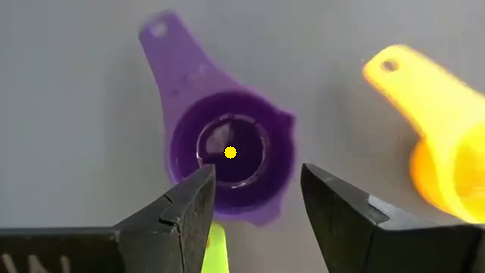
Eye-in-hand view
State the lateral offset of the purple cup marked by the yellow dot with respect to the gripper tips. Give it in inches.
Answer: 0.7 in to the left
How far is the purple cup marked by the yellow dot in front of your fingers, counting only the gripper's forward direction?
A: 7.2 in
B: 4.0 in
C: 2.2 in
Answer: C
